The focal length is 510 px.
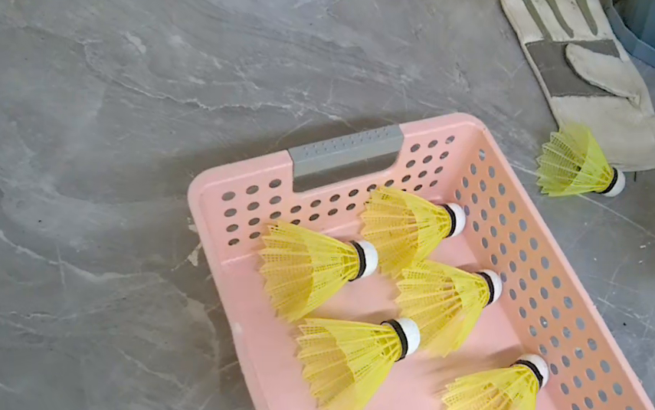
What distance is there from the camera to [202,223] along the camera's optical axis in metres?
0.303

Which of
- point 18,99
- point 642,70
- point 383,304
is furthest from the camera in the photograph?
point 642,70

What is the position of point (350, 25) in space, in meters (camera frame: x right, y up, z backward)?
(0.028, 0.160, -0.530)

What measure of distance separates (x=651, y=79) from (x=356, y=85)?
0.354m

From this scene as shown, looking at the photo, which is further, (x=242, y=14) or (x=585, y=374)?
(x=242, y=14)

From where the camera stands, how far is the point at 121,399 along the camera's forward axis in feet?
1.062

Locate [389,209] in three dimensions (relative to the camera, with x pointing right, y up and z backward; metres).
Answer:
(0.048, -0.004, -0.372)

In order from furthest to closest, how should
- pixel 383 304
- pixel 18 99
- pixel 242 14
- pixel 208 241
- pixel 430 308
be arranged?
pixel 242 14, pixel 18 99, pixel 383 304, pixel 430 308, pixel 208 241

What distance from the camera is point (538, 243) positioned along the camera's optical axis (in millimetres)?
334

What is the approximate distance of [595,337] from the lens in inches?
11.76

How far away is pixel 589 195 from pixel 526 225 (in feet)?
0.538

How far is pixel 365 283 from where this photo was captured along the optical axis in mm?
381

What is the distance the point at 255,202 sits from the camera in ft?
1.124

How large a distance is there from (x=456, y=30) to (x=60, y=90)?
0.366 meters

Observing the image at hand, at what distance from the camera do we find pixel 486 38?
55.4cm

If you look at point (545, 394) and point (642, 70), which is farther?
point (642, 70)

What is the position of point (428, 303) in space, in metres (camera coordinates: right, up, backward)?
(0.073, -0.066, -0.350)

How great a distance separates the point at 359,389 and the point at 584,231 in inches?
10.62

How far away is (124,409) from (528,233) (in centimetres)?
28.0

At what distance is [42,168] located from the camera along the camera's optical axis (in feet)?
1.317

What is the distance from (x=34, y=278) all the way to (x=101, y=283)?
0.125ft

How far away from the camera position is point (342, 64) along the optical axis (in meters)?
0.501

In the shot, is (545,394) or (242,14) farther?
(242,14)
